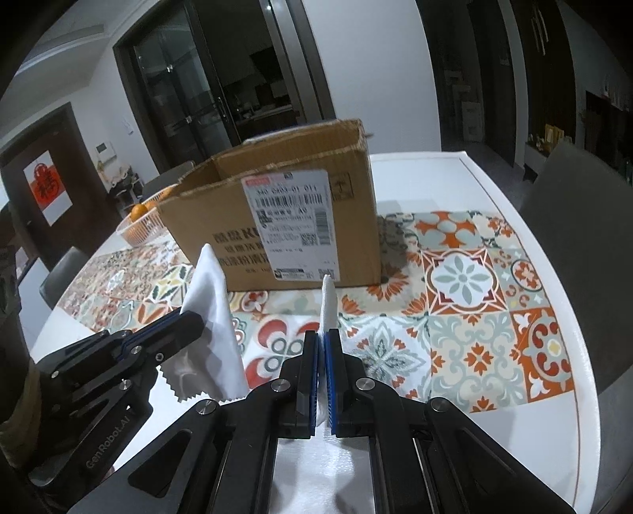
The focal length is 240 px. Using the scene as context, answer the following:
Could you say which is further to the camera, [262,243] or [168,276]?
[168,276]

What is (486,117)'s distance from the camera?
217.0cm

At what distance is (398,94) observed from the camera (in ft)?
3.295

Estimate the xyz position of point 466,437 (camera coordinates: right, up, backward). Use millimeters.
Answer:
(42, -47, -48)

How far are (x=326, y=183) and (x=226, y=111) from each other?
5.493 feet

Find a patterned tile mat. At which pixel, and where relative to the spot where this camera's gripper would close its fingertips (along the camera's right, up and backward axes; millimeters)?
[474,297], offset (160, 11, -87)

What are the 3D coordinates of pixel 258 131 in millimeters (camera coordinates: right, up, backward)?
(-898, 2079, -3087)

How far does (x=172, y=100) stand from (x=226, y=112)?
0.559m

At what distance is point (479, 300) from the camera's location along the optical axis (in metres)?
0.211

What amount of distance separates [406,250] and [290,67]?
160.4 cm

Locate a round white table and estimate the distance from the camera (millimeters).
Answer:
(452, 183), 390 millimeters

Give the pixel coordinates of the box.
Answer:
(284, 209)

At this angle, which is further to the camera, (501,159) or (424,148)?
(501,159)

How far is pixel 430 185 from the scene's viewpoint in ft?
1.309

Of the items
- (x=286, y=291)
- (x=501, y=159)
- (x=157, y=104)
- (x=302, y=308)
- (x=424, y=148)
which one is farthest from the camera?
(x=501, y=159)

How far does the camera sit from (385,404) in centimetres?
6.6

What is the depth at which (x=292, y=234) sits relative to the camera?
0.225m

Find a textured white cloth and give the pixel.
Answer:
[327,303]

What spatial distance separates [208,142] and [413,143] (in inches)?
59.20

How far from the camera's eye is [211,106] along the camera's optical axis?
4.319 ft

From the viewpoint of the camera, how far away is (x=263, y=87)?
290.6 centimetres
